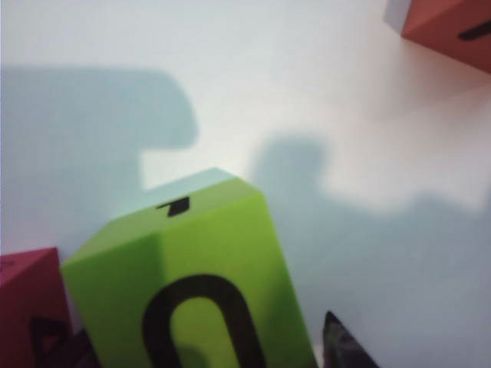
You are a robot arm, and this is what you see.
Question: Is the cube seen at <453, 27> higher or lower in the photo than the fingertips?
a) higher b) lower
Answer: a) higher

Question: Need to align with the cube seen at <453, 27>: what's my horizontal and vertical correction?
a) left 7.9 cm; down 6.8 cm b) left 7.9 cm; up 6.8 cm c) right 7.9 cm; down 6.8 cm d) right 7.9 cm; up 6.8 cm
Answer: d) right 7.9 cm; up 6.8 cm

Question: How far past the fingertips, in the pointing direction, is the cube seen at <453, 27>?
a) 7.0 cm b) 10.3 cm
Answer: a) 7.0 cm

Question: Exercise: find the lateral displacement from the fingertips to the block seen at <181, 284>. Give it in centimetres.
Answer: left 0.8 cm

